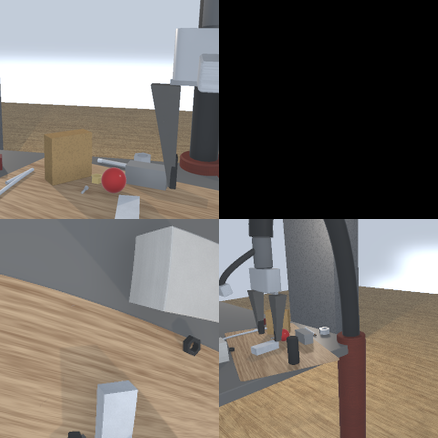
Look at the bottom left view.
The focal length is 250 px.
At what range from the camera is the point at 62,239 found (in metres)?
0.18

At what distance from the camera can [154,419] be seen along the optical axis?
0.805 ft

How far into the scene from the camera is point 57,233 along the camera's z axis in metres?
0.18

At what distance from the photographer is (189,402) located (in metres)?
0.26

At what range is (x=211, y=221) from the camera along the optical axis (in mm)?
227

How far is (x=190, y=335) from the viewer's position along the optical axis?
0.771ft

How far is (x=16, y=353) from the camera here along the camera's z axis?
0.18 m

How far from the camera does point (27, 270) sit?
6.95 inches
